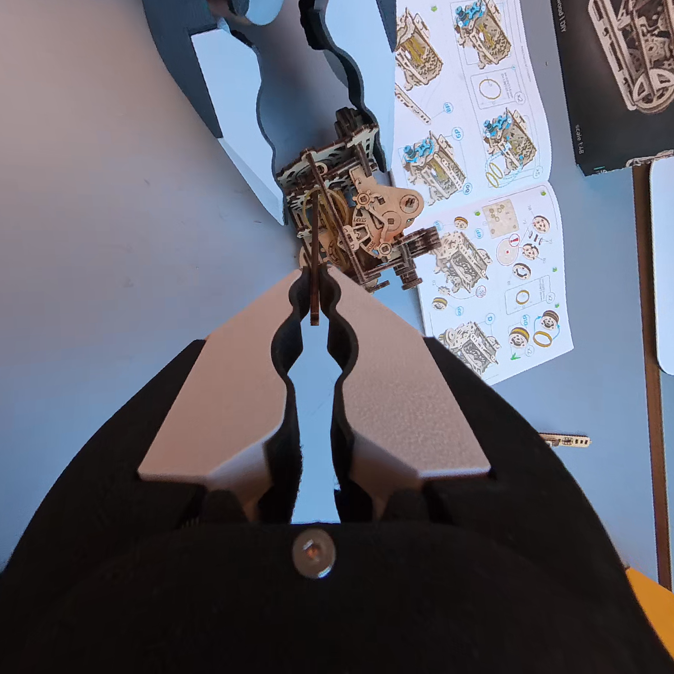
Q1. From the camera, how far is the dark product box seen at (646, 17)? Reply in plain English.
A1. Around 221 mm.

Q2. Not the pixel distance, the real one: how far is the dark product box seen at (646, 17) from pixel (180, 103)? Reply in plain English.
A2. Best guess: 300 mm.

Q3. Where along the depth axis is pixel (631, 537), counting from the camera? Reply in plain English.
A3. About 419 mm from the camera.

Q4. Does the camera see pixel (370, 122) from a shorter distance than pixel (358, 442)? Answer yes or no.
A4. no

Q5. the depth at pixel (638, 53)? Reply in plain English.
A5. That's 233 mm.

